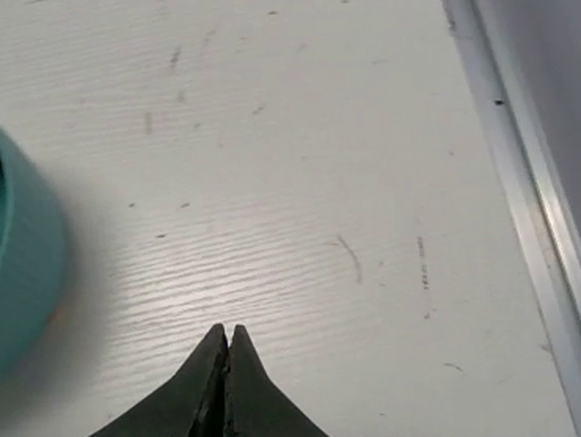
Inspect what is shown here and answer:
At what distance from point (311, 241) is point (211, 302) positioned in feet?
0.209

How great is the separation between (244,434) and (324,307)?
247 millimetres

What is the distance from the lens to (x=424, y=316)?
326 mm

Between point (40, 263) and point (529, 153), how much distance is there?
11.13 inches

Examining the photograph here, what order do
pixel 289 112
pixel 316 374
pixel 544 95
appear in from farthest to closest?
pixel 544 95 → pixel 289 112 → pixel 316 374

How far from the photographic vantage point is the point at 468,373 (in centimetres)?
31.7

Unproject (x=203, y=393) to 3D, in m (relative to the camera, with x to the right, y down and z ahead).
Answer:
(-0.014, 0.029, 0.099)

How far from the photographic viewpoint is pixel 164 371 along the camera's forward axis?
312 millimetres

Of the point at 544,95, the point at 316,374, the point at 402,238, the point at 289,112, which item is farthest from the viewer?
the point at 544,95

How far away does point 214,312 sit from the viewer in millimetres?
323

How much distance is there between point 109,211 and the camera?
339 millimetres

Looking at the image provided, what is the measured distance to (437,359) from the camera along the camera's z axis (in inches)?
12.56

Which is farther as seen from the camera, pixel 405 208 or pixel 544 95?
pixel 544 95

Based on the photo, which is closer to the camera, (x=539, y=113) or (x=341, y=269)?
(x=341, y=269)

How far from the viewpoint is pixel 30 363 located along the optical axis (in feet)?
1.021

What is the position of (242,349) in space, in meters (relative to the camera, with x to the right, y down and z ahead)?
(-0.010, 0.027, 0.126)

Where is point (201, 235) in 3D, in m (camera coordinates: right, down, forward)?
(-0.049, 0.009, 0.337)

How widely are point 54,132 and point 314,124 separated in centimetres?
15.1

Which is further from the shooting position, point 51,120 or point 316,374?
point 51,120

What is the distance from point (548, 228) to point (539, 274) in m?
0.030

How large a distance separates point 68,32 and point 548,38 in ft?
0.946

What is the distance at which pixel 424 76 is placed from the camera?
14.63 inches

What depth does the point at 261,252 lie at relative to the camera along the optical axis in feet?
1.097
